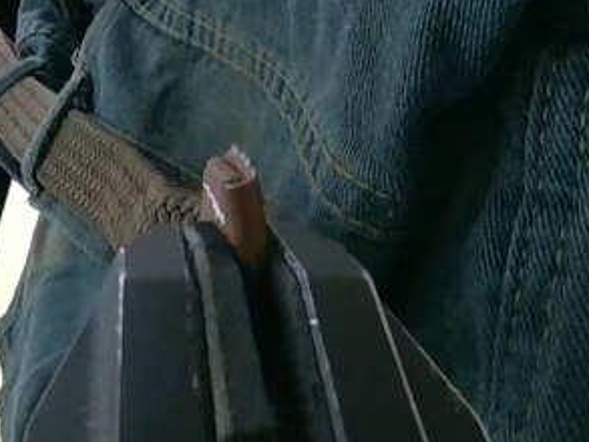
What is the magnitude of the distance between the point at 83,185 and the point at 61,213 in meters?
0.021

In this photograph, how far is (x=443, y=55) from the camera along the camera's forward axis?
5.50 inches

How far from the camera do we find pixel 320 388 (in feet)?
0.219

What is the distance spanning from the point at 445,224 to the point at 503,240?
0.014 metres

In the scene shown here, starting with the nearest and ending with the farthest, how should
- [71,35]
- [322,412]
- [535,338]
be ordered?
[322,412]
[535,338]
[71,35]

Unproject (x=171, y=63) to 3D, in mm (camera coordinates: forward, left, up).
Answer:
(261, 41, 53)

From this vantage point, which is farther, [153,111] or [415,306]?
[153,111]

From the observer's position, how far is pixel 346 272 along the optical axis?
3.19 inches

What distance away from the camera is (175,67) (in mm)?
260

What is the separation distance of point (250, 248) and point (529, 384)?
2.61 inches

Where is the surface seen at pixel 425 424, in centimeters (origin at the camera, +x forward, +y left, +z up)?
(6.6, -1.0, -1.7)

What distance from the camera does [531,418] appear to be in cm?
13.1

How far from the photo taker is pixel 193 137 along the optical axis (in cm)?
24.9

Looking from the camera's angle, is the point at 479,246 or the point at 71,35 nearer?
the point at 479,246

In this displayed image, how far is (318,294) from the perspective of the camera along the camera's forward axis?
75 millimetres

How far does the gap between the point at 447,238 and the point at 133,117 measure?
0.526ft

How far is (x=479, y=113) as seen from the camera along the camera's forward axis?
147 millimetres

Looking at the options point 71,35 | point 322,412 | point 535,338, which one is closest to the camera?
point 322,412

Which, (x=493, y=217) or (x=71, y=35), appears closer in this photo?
(x=493, y=217)

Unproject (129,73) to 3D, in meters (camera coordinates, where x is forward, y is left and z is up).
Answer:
(0.282, 0.060, 0.054)

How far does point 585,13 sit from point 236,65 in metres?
0.114

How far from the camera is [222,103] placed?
0.771 ft

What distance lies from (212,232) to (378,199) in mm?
64
